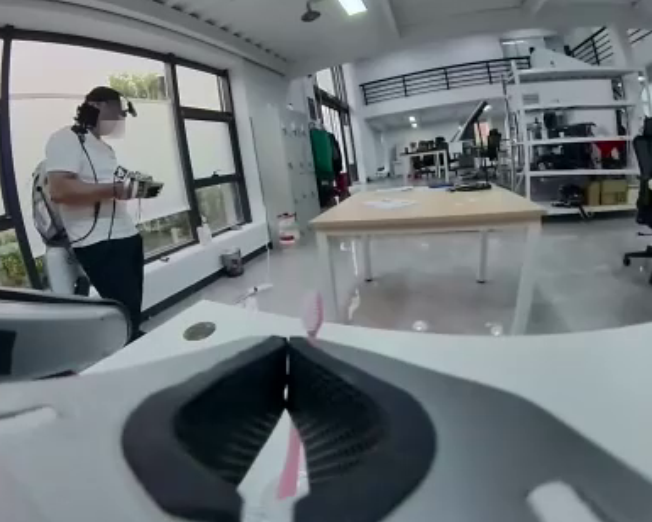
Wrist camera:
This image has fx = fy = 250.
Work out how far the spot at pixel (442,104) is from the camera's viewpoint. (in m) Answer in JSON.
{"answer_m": 3.674}

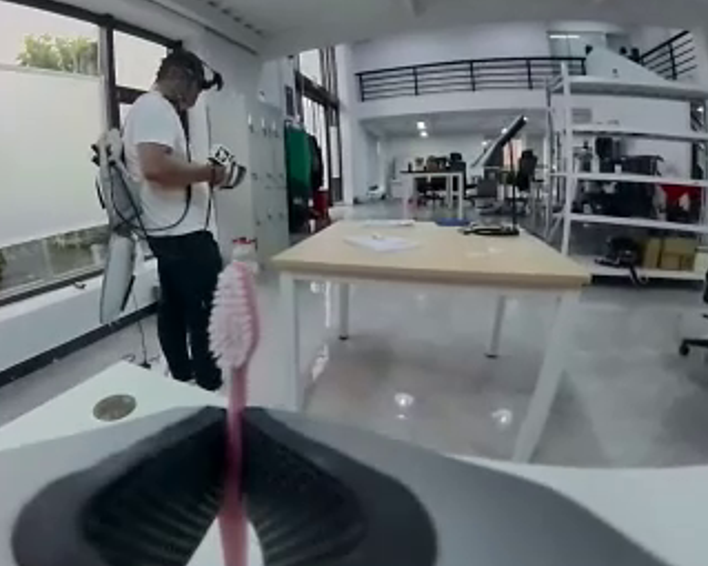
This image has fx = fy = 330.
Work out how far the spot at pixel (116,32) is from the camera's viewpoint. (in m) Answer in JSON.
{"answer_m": 1.820}

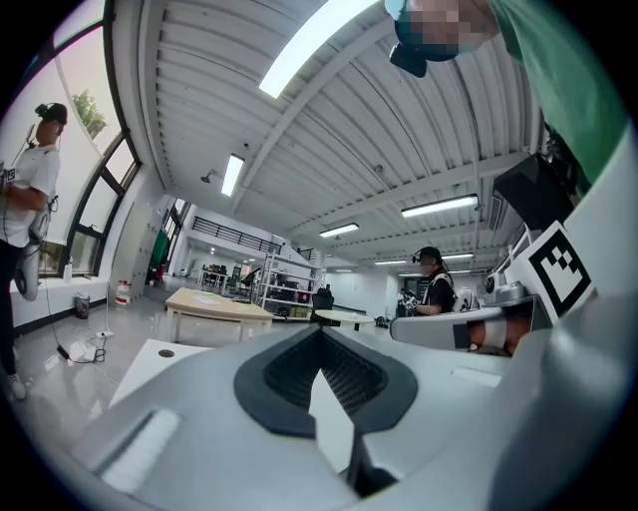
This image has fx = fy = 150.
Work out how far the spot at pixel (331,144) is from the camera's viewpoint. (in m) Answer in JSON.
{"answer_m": 1.680}

